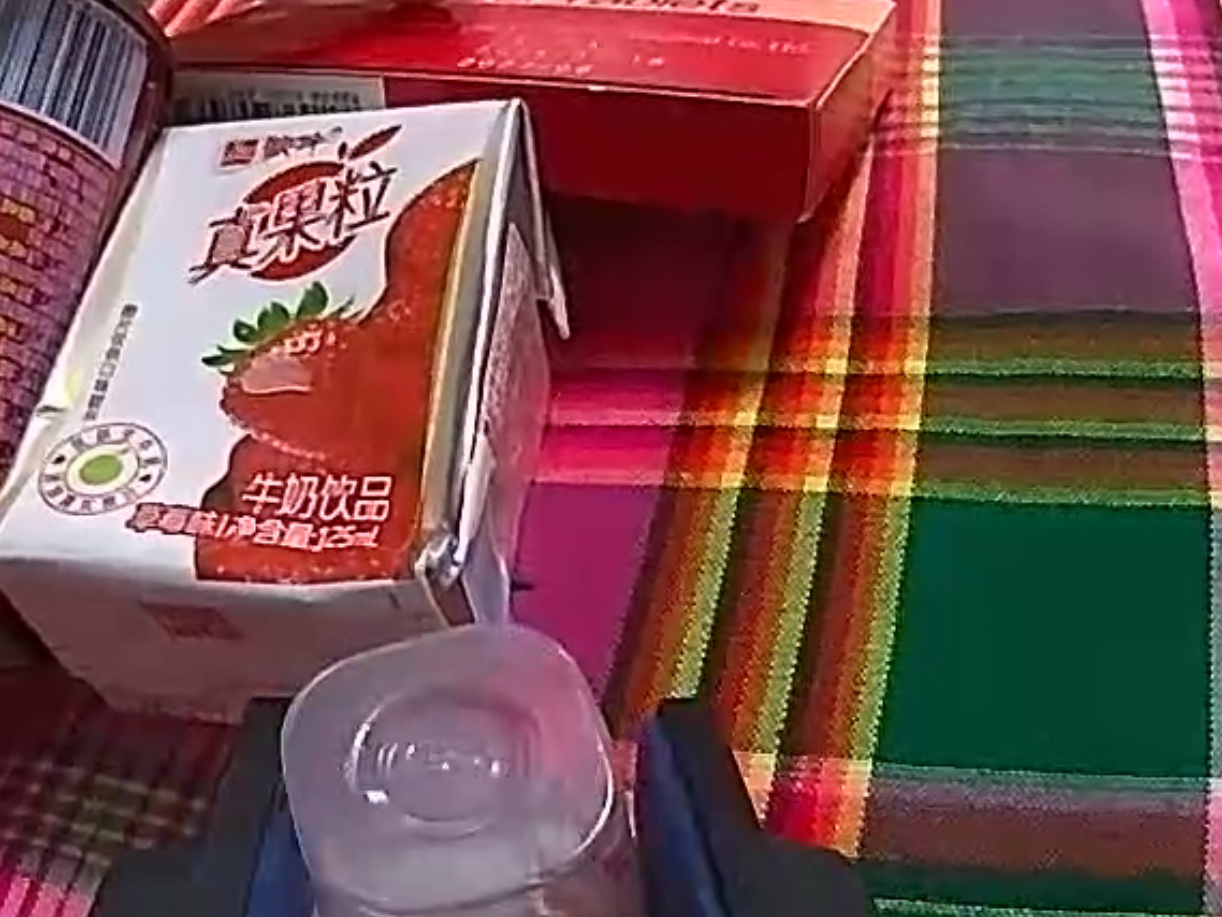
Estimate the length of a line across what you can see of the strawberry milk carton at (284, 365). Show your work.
Actual span ~ 7.4 cm
Endpoints: (208, 713), (339, 115)
Span in pixels = sqrt((339 - 208)**2 + (713 - 115)**2) = 612 px
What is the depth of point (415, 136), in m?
0.159
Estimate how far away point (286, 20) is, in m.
0.193
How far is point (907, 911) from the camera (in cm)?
11.9
